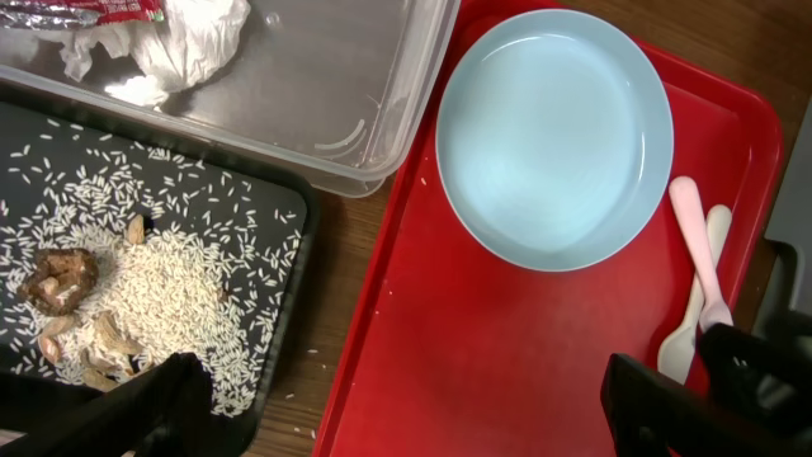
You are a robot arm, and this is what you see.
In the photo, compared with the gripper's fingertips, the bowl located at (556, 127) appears higher.
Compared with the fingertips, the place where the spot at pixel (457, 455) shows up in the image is lower.
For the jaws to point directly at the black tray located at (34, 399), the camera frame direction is down.
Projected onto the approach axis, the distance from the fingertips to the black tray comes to 111 mm.
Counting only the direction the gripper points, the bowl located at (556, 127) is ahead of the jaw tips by 244 mm.
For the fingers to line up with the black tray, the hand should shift 233 mm left.
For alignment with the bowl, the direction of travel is right.
